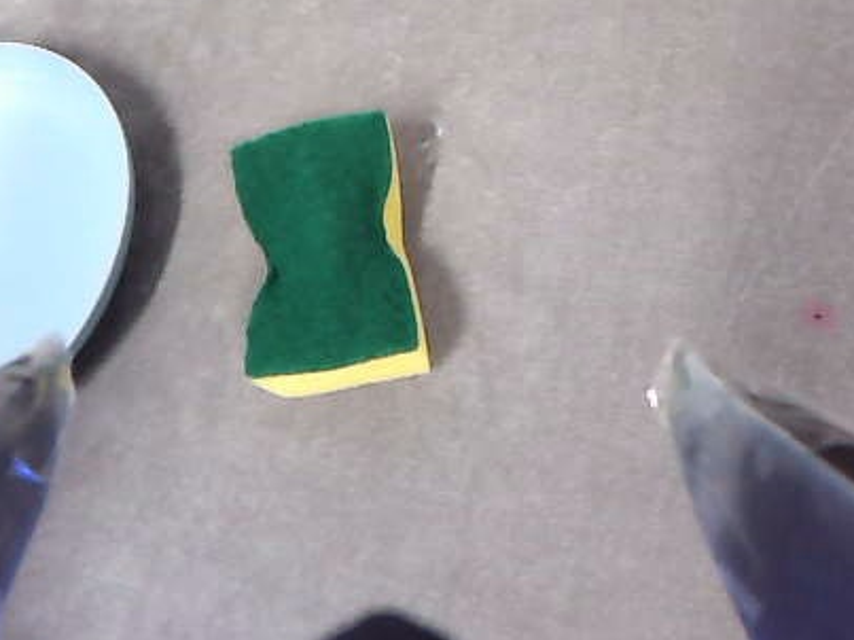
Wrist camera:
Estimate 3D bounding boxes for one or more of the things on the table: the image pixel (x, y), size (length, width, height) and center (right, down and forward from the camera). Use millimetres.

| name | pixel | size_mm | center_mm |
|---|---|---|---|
| green yellow sponge | [337, 306] | [100, 66, 37] | [-35, -24, 368] |

